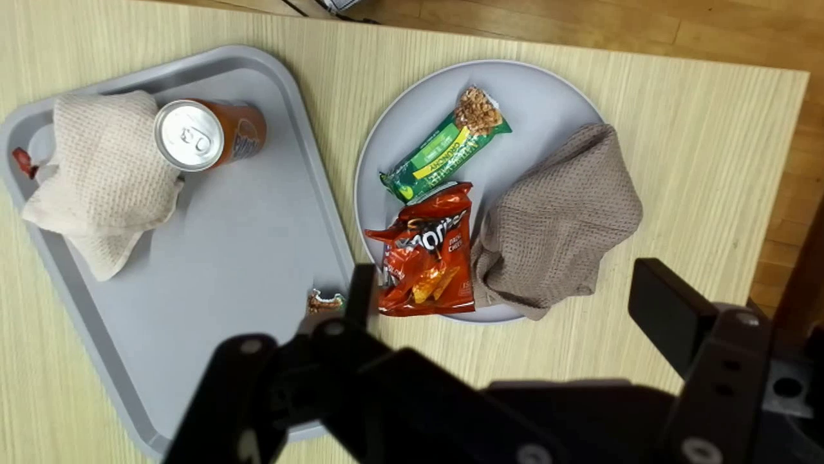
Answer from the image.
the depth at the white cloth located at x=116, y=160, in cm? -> 39.9 cm
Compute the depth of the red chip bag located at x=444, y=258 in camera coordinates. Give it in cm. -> 43.5 cm
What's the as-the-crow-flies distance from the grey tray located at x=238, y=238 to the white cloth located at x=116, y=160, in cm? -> 13.1 cm
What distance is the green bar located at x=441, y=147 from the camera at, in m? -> 0.439 m
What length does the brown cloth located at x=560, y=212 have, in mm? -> 196 mm
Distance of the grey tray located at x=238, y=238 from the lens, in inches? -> 19.1 in
